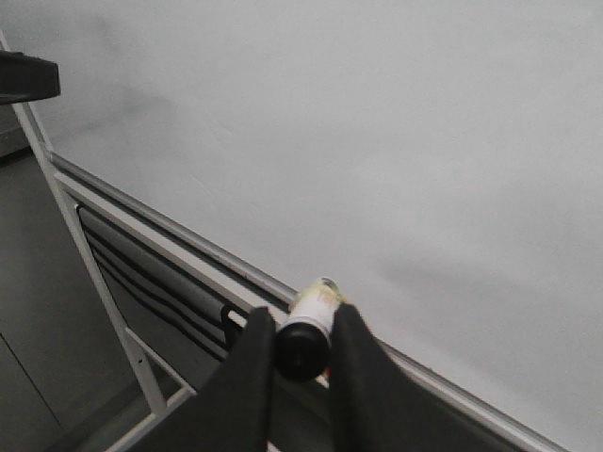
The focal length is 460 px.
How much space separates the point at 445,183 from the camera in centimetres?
24.9

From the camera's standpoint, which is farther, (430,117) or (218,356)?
(218,356)

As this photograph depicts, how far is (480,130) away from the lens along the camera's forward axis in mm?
221

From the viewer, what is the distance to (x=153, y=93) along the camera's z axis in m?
0.418

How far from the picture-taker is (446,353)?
0.312 m

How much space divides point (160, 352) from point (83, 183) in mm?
343

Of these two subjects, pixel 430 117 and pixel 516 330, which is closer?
pixel 430 117

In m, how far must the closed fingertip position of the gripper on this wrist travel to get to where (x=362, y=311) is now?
0.246

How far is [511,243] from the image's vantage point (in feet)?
0.782

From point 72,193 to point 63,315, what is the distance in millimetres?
399

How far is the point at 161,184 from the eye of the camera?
0.495 metres

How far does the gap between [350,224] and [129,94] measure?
0.884 feet

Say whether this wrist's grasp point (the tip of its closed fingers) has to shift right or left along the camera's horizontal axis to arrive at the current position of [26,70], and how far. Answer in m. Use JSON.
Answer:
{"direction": "left", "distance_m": 0.169}

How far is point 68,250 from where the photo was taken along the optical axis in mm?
955

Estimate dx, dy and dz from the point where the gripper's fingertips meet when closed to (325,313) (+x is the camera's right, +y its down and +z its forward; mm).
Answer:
(4, -7, 1)

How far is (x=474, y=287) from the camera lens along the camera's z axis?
0.879 feet

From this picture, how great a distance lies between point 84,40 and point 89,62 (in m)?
0.022

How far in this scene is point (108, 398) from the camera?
1.196m

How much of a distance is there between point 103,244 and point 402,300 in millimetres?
584

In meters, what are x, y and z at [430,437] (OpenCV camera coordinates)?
(0.017, 0.030, 0.063)

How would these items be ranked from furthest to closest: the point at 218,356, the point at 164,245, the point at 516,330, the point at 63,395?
the point at 63,395
the point at 218,356
the point at 164,245
the point at 516,330

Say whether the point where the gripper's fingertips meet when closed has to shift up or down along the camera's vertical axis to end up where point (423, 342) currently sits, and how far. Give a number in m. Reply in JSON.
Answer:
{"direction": "down", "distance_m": 0.056}

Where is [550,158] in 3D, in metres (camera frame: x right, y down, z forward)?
(0.109, -0.025, 0.206)

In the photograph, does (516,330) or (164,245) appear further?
(164,245)

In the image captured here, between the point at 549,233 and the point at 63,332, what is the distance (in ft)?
3.486

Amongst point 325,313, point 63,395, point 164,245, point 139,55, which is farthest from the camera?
point 63,395

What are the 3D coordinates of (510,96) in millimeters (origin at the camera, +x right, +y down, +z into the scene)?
(90, -53, 205)
